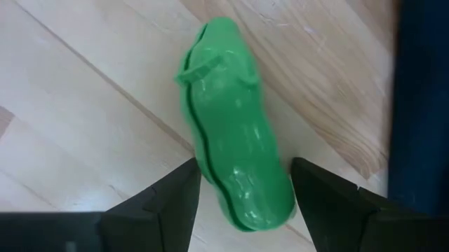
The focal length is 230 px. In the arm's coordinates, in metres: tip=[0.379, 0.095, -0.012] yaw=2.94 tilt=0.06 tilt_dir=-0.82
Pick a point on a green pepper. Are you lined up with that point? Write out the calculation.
Green pepper: at (234, 140)
Going straight down, the gripper lands at: (247, 166)
Gap right in the picture ~ -0.007 m
Gap up in the picture ~ 0.021 m
Picture right, in the arm's axes = (cos(yaw), sin(yaw)) = (cos(2.94), sin(2.94)) = (-0.980, 0.200)
Picture up, in the arm's axes = (-sin(yaw), cos(yaw)) = (-0.200, -0.980)
Move = gap right * picture right + gap up * picture up = -0.007 * (-0.980, 0.200) + 0.021 * (-0.200, -0.980) = (0.003, -0.022) m
Goal = tip + move = (0.379, 0.095) + (0.003, -0.022) = (0.382, 0.073) m
Distance to move = sqrt(0.003**2 + (-0.022)**2) = 0.022 m
Lined up (within 0.02 m)? 0.022 >= 0.02, so no
